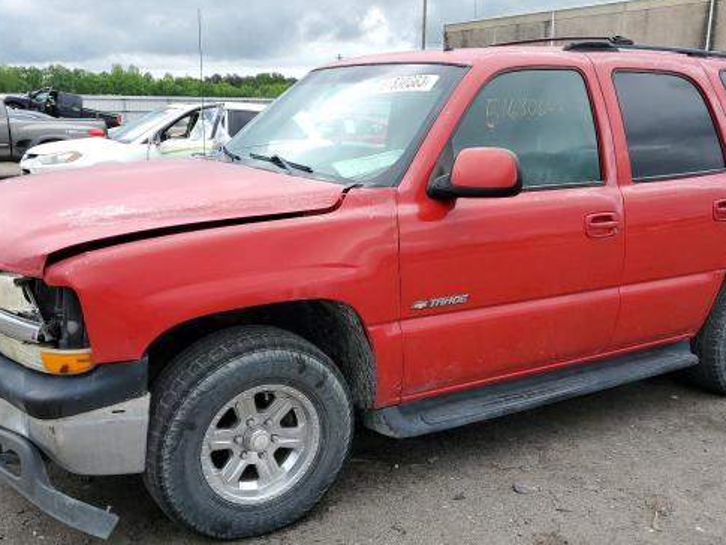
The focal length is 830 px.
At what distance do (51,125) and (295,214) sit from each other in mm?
16081

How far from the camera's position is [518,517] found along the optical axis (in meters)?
3.47

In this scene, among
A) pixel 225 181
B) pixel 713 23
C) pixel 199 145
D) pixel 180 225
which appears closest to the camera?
pixel 180 225

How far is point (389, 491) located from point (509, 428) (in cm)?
101

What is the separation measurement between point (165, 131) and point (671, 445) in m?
9.25

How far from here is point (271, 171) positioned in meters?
3.77

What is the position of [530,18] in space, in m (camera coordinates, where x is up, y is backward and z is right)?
(17.04, -56.36, 11.28)

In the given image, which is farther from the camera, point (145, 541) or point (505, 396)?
point (505, 396)

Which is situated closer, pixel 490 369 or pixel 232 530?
pixel 232 530

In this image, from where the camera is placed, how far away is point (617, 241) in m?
4.01

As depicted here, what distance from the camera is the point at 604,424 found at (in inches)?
178

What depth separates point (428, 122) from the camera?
11.7ft

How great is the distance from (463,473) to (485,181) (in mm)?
1440

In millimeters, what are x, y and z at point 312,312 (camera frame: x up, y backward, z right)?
(-167, -3495, -213)

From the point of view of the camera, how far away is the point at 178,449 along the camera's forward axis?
301 centimetres

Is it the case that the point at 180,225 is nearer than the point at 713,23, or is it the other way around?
the point at 180,225

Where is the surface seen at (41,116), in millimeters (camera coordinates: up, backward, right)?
(3330, -18153, -6862)

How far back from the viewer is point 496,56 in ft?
12.5

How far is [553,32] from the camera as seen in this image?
53134 millimetres

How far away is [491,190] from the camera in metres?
3.28

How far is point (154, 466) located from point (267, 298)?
2.39 feet

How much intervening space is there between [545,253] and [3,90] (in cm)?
6533

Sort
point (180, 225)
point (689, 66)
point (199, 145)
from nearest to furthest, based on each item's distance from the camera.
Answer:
1. point (180, 225)
2. point (689, 66)
3. point (199, 145)
